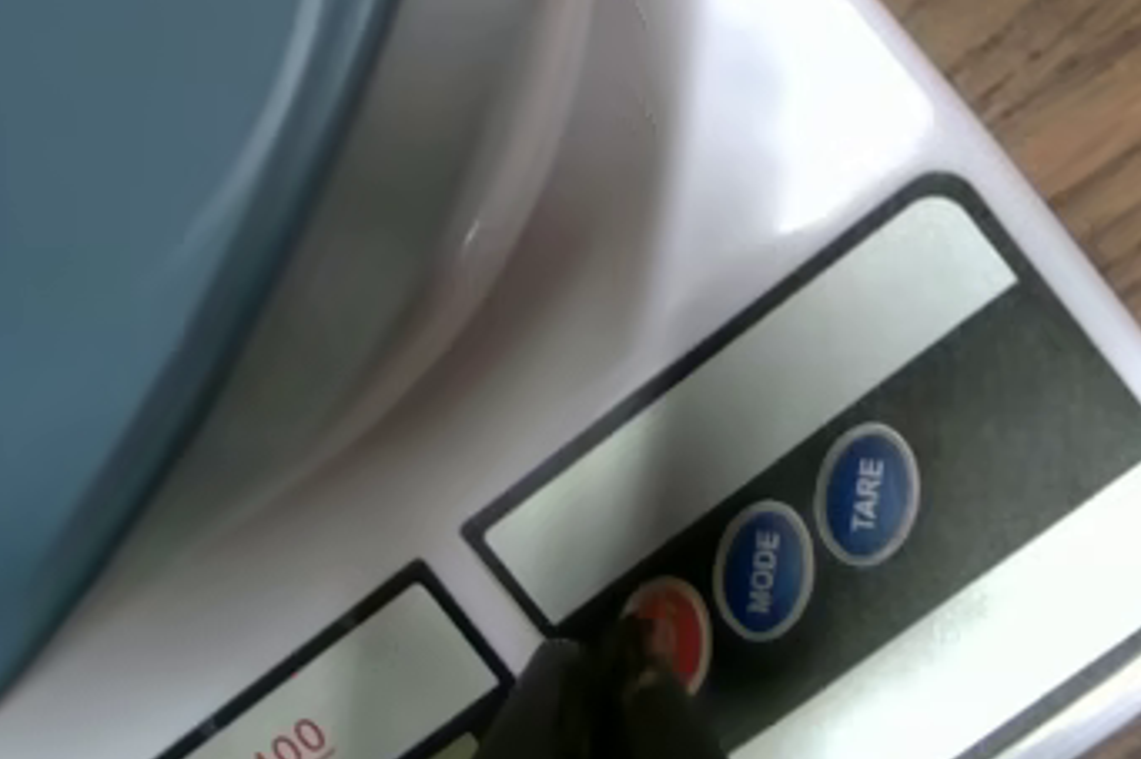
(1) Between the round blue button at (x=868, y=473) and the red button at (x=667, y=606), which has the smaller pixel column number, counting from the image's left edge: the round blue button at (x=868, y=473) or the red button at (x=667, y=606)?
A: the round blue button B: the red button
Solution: B
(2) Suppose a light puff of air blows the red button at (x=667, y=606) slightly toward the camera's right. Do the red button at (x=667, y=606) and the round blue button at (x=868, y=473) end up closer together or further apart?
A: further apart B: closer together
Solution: B
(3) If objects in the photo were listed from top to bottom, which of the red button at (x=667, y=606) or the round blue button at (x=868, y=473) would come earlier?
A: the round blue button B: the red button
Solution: A
